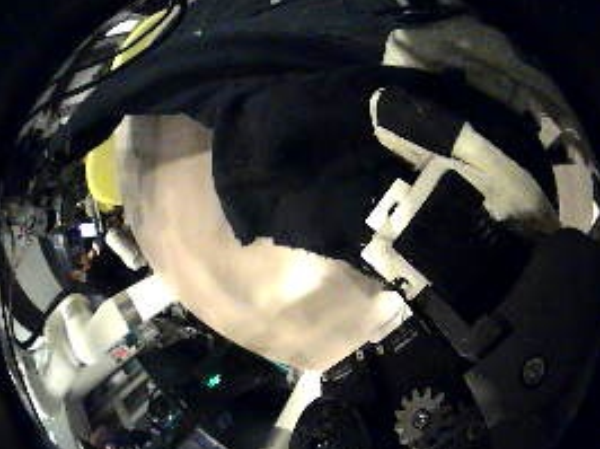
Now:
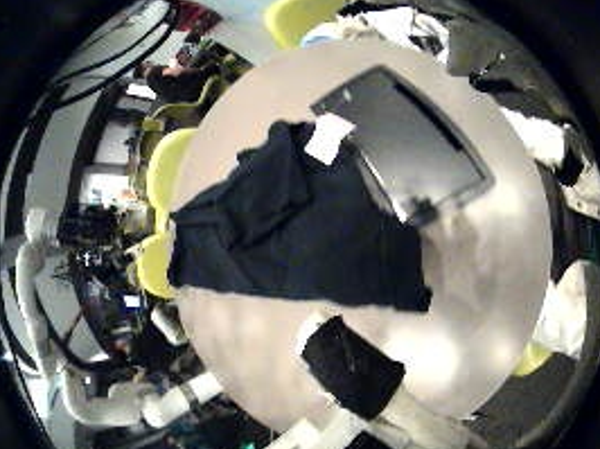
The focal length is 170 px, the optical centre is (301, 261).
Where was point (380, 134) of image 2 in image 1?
out of view
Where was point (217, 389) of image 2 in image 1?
[165, 299]
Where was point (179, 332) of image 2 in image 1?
[137, 253]
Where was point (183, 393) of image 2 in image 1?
[118, 305]
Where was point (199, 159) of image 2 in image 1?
out of view
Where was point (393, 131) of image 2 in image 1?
out of view
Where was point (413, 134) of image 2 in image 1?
out of view
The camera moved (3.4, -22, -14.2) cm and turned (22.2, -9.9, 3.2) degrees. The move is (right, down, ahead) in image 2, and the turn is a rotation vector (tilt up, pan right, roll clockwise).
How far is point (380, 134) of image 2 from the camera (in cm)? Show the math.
Match in image 1: out of view, so can't triangulate
Depth ~ 15.5 cm
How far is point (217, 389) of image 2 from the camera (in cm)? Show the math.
Match in image 1: (165, 299)
Lens distortion: too large to triangulate
Depth ~ 49.1 cm
